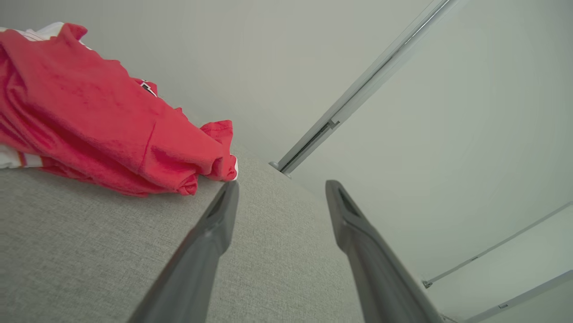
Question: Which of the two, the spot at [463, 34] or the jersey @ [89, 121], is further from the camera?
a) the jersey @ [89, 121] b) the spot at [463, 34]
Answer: b)

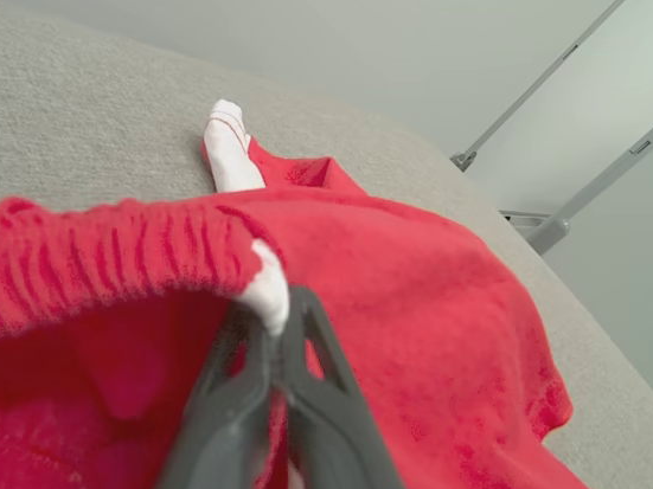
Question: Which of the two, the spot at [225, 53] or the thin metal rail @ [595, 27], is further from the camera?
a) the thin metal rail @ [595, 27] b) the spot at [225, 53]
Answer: a)

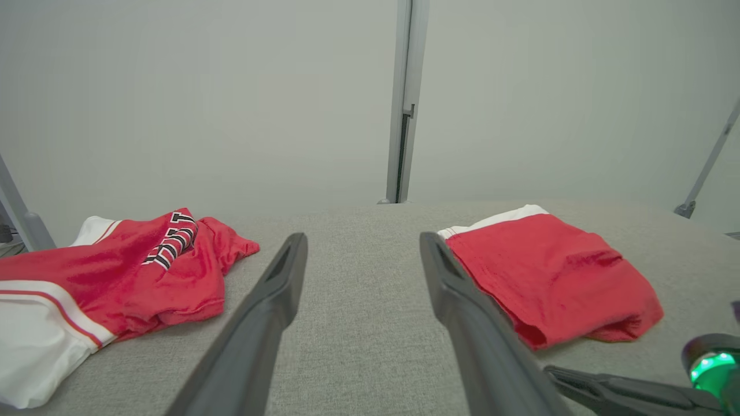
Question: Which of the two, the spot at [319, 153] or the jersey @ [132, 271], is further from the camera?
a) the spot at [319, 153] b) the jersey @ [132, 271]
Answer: a)

